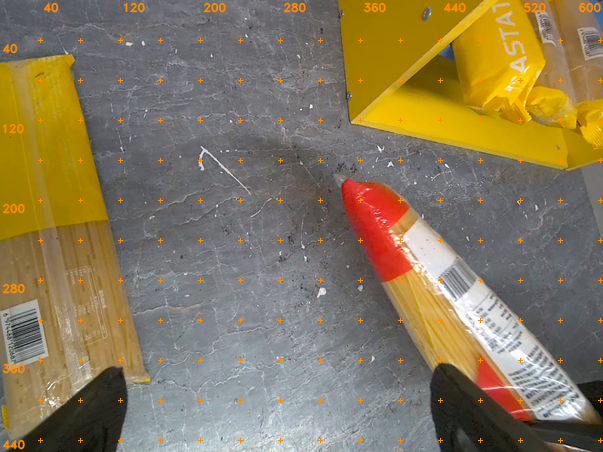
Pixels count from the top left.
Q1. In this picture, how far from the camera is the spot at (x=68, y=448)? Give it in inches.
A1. about 2.8 in

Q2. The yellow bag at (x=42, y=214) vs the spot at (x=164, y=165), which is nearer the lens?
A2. the yellow bag at (x=42, y=214)

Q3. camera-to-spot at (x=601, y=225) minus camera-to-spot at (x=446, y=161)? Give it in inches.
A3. about 6.7 in

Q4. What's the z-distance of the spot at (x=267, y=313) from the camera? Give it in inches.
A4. about 12.5 in

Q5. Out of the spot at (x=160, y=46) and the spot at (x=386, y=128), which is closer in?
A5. the spot at (x=160, y=46)

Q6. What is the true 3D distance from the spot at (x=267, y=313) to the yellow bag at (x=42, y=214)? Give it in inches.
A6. about 8.2 in

